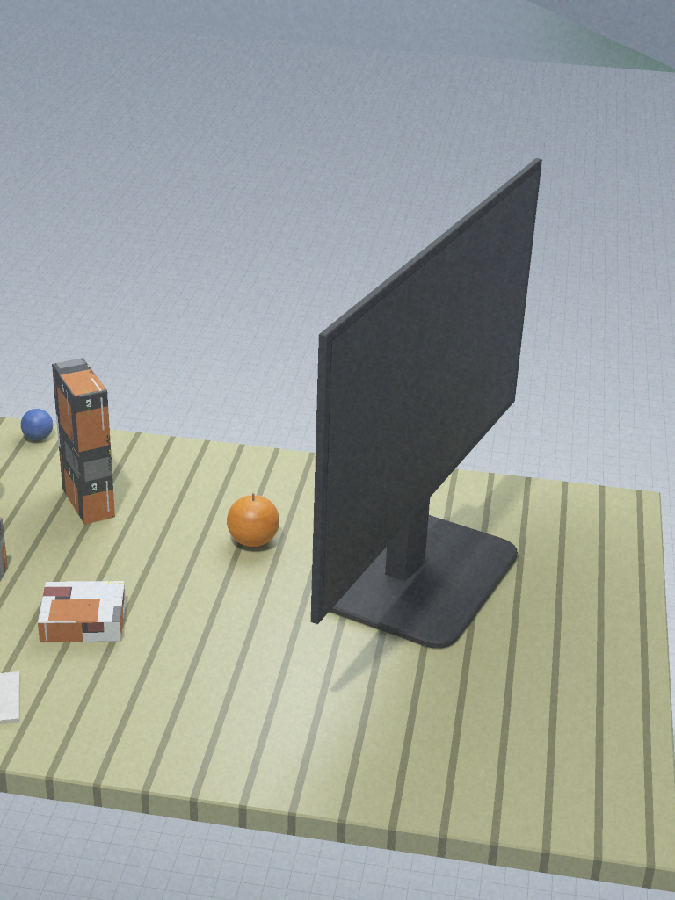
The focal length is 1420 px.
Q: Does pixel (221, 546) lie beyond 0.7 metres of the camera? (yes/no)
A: Yes.
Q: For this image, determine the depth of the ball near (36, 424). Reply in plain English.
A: The scene depth at the ball near (36, 424) is 1.83 metres.
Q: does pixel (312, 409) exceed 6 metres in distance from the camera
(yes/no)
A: No.
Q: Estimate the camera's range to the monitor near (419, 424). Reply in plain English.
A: The camera is separated from the monitor near (419, 424) by 1.48 metres.
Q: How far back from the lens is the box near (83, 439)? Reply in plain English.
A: The box near (83, 439) lies at roughly 1.64 metres from the camera.
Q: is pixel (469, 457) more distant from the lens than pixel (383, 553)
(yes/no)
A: Yes.
